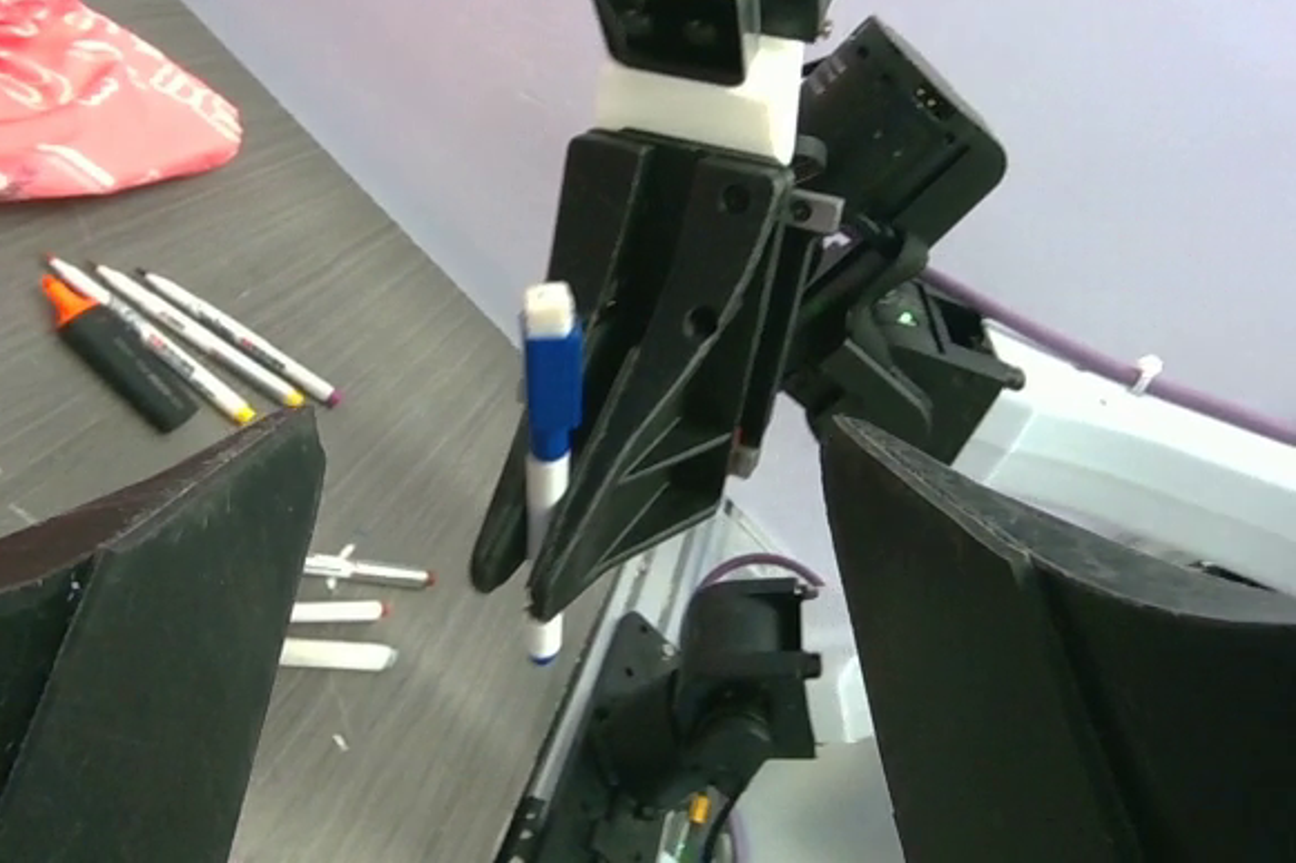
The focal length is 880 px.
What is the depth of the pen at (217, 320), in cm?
49.4
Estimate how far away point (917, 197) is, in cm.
30.3
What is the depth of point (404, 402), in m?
0.58
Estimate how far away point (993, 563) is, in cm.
8.8
